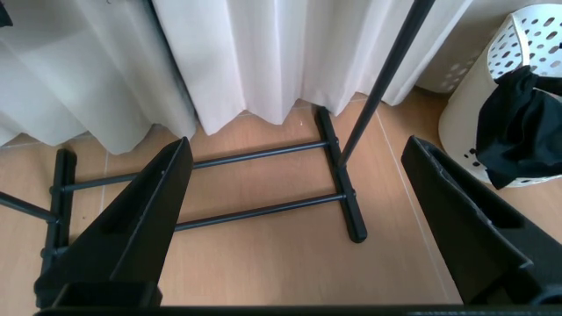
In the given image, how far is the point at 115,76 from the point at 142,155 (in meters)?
0.254

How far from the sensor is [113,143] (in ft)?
2.446

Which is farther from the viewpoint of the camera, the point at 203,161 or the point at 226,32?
the point at 203,161

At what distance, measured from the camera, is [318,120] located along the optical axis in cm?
88.6

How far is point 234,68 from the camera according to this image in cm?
69.3

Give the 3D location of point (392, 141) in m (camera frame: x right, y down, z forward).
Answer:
(0.344, -0.051, 0.873)

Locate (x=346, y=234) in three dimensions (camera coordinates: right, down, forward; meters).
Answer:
(0.175, 0.199, 0.748)

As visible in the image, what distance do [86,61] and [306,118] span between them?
580 millimetres

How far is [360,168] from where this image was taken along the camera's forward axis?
2.730 ft

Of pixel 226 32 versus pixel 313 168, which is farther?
pixel 313 168

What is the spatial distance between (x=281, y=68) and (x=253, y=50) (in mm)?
72

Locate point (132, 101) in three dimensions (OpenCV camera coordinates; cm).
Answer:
(-37.3, -14.5, 72.4)

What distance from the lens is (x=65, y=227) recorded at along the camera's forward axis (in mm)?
732

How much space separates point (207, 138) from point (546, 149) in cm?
78.3

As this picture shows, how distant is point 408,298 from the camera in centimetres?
68.5

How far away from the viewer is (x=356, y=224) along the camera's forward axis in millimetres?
733

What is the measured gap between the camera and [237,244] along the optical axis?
73.1cm

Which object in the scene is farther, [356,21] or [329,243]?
[329,243]

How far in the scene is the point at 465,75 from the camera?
0.761 metres

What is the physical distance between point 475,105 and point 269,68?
0.501 metres

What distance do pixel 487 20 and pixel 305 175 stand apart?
1.913 ft
